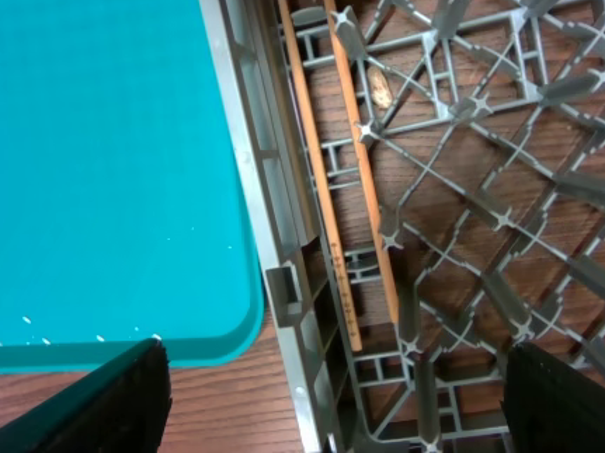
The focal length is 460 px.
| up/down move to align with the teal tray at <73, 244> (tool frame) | 0.102 meters down. |
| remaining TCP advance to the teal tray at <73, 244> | 0.222 meters. |
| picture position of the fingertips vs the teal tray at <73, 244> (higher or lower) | Lower. |
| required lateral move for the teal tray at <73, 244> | Left. |
